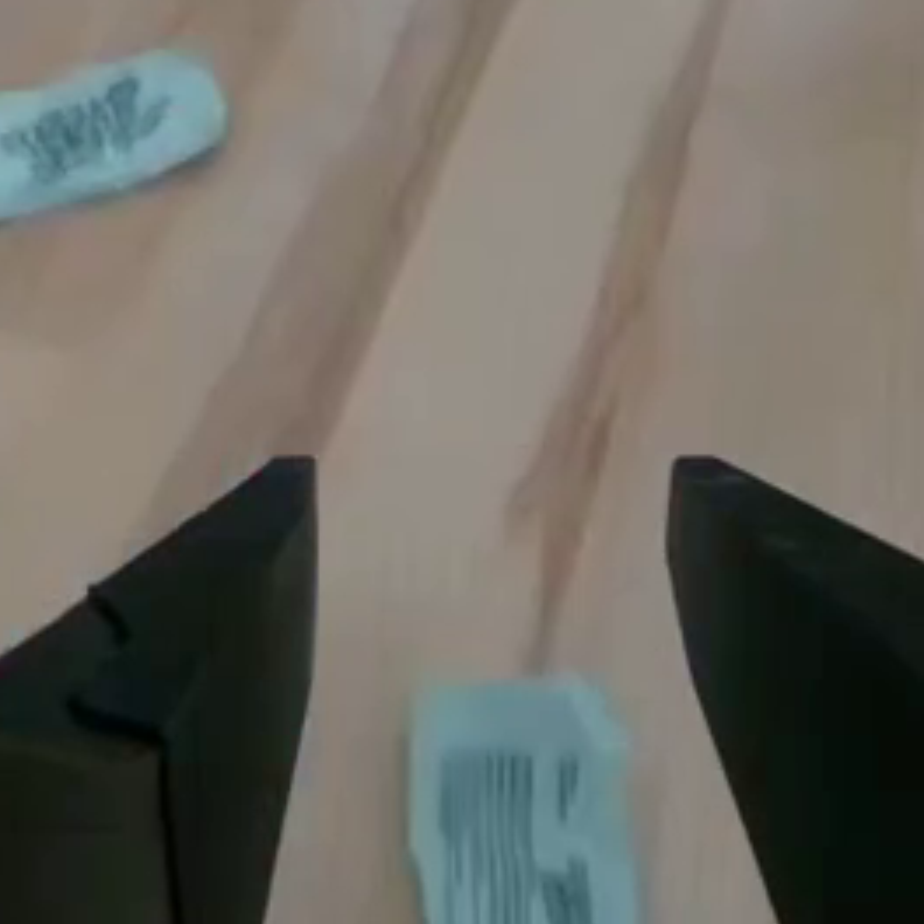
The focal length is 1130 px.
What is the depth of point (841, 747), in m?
0.074
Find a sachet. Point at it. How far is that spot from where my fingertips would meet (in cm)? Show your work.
Where the fingertips would meet: at (491, 499), depth ≈ 10.9 cm
Sachet: at (505, 799), depth ≈ 16.6 cm
Ahead = object depth − fingertip depth = 16.6 − 10.9 = 5.7 cm
Right of the fingertips ≈ 0.8 cm
Down from the fingertips ≈ 5.4 cm
Distance = √(ahead² + right² + down²) = √(5.7² + 0.8² + 5.4²) = 7.9 cm
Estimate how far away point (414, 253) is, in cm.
22.4
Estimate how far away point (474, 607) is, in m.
0.185
